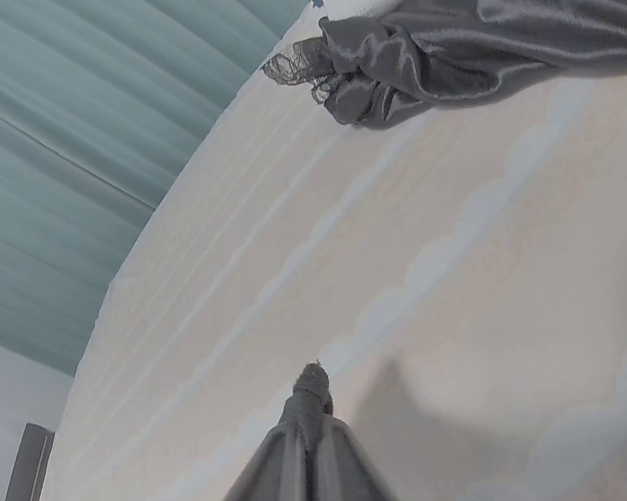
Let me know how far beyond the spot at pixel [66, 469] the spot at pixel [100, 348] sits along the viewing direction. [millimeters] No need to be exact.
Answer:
~245 mm
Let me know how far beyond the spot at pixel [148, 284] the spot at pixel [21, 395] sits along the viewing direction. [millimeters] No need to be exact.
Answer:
~1059 mm
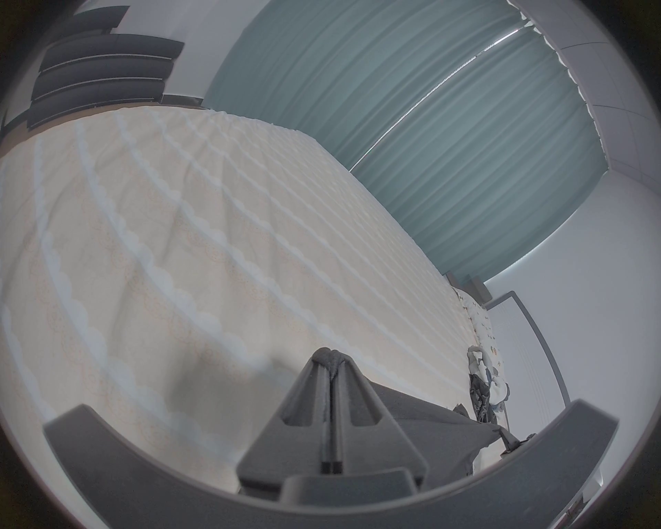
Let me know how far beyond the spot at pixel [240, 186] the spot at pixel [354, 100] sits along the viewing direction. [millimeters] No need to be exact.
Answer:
~751 mm
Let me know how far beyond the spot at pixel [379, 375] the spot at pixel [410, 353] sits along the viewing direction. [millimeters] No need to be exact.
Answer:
~88 mm
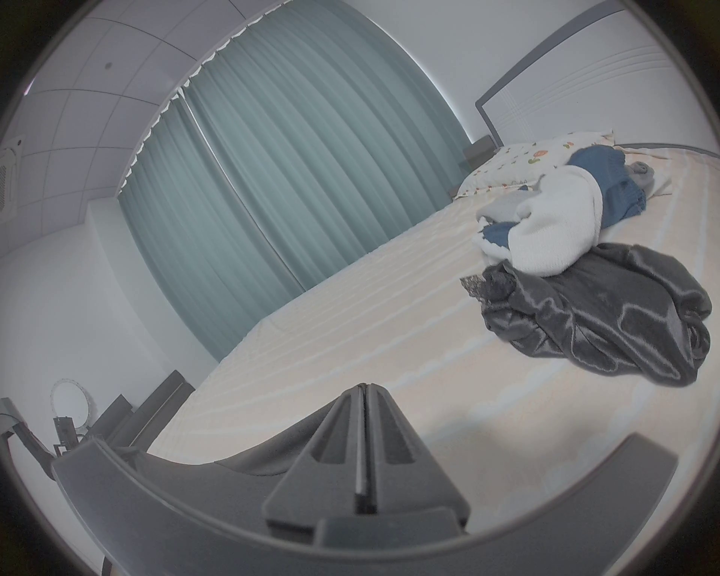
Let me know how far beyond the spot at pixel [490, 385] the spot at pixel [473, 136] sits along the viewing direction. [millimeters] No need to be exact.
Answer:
~896 mm
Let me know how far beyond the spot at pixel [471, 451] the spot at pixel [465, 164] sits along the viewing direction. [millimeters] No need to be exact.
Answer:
~1097 mm
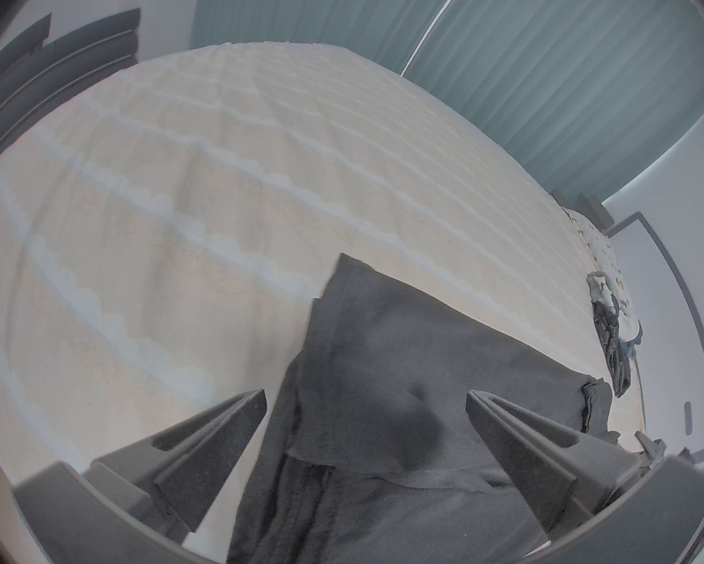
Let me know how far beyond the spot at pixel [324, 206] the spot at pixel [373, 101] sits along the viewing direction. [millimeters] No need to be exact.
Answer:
~198 mm
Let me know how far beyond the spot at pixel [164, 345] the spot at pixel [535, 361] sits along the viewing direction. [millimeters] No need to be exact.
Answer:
~90 mm
